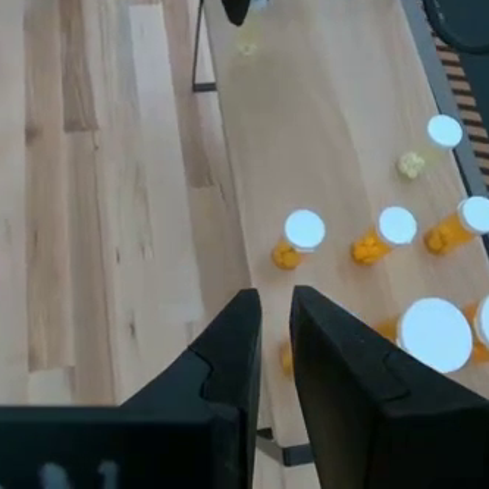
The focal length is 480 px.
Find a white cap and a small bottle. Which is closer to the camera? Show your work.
White cap: at (435, 334), depth ≈ 28.8 cm
Small bottle: at (470, 222), depth ≈ 32.4 cm
Depths: 28.8 < 32.4
Closer: white cap
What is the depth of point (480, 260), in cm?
38.1
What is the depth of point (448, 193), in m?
0.40
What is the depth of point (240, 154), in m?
0.39
